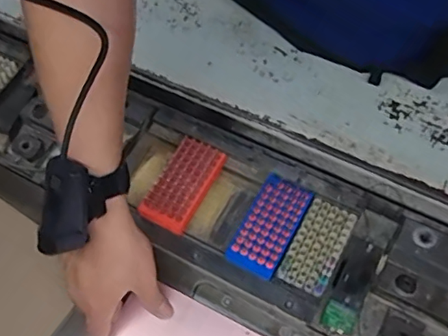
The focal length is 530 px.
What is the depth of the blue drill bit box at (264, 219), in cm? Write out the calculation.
Edges: (291, 182), (245, 270)
Real size ≈ 10.8 cm
Size in the image = sqrt((291 - 245)^2 + (270 - 182)^2) = 99 px
Depth = focal length * real size / size in the image = 530 * 10.8 / 99 = 57.8 cm
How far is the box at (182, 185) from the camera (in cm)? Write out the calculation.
Edges: (208, 144), (158, 225)
Real size ≈ 10.9 cm
Size in the image = sqrt((208 - 158)^2 + (225 - 144)^2) = 95 px
Depth = focal length * real size / size in the image = 530 * 10.9 / 95 = 60.8 cm
